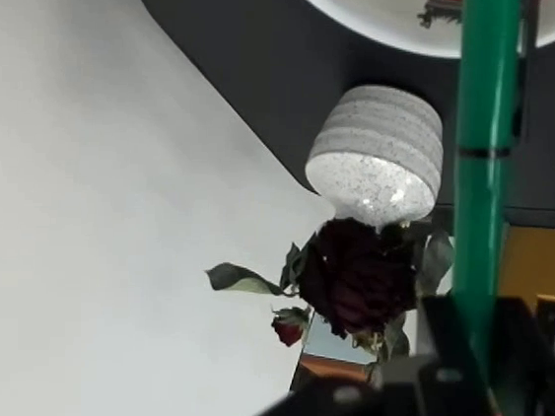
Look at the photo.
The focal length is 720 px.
Could you estimate how far the spot at pixel (x=532, y=251) is from the camera? (Unit: cm) No need to be exact. Reply in plain English. Answer: The distance between the camera and the spot at pixel (x=532, y=251) comes out to 229 cm.
Tell me the distance between the camera and the pen at (x=485, y=86). (Unit: cm) No need to be exact. Reply in plain English. Answer: In this image, the depth of the pen at (x=485, y=86) is roughly 14 cm.
I want to know how far the white vase at (x=377, y=149) is from the camera. (Unit: cm) No need to be exact. Reply in plain English. Answer: The camera is separated from the white vase at (x=377, y=149) by 37 cm.
